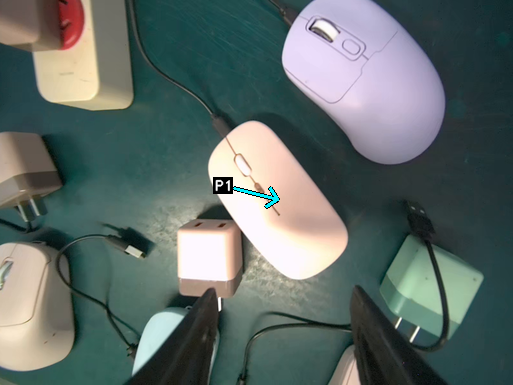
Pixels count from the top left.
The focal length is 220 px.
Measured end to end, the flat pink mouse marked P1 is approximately 10.5 centimetres.
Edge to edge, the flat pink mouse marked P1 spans 5.6 centimetres.
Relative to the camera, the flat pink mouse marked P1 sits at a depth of 13.9 centimetres.
